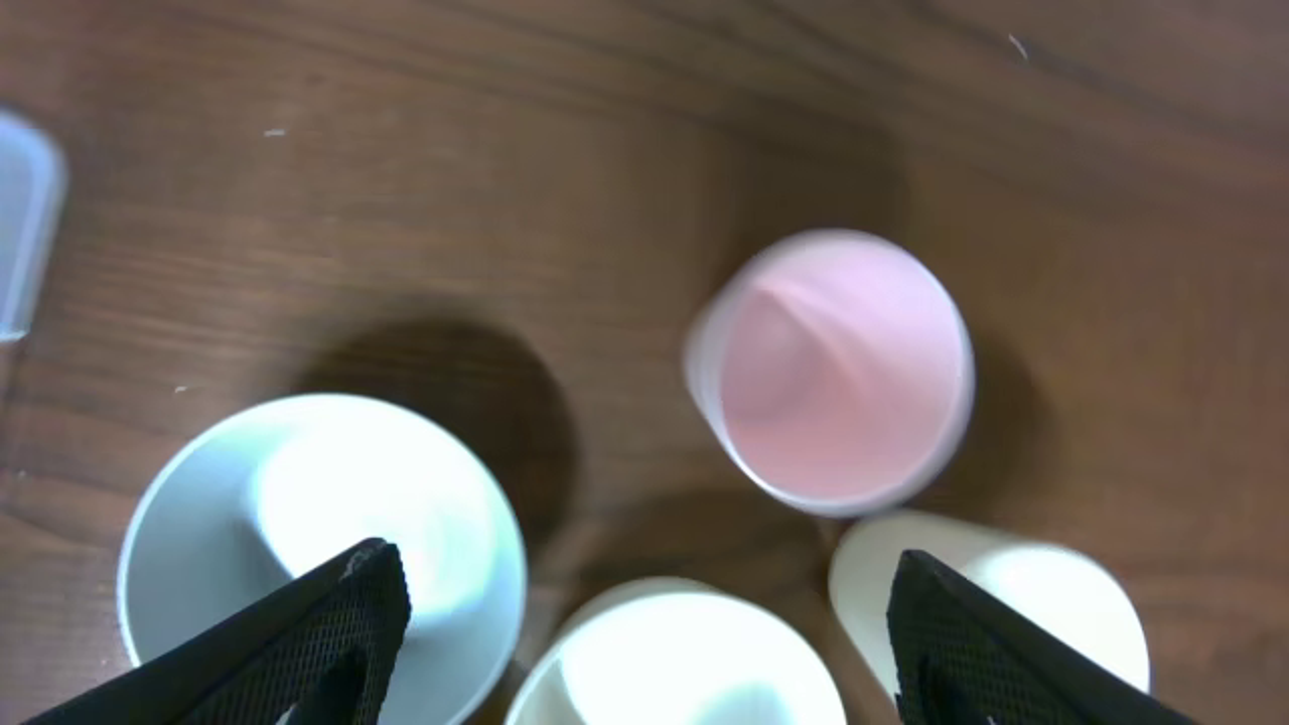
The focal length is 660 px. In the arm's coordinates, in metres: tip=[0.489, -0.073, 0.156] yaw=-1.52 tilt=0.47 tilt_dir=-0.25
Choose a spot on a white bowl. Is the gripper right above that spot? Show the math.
White bowl: pixel (319, 472)
Where the gripper would land: (579, 455)
Gap right in the picture ≈ -0.096 m
Gap up in the picture ≈ -0.005 m
Picture right, in the arm's axes = (cos(yaw), sin(yaw)) = (cos(-1.52), sin(-1.52)) = (0.051, -0.999)
Picture up, in the arm's axes = (-sin(yaw), cos(yaw)) = (0.999, 0.051)
Move = gap right × picture right + gap up × picture up = -0.096 × (0.051, -0.999) + (-0.005) × (0.999, 0.051) = (-0.010, 0.096) m
New position = tip + move = (0.489, -0.073) + (-0.010, 0.096) = (0.479, 0.023) m
Length of the move = √((-0.010)² + 0.096²) = 0.097 m
Lined up (within 0.02 m)? 0.097 ≥ 0.02, so no
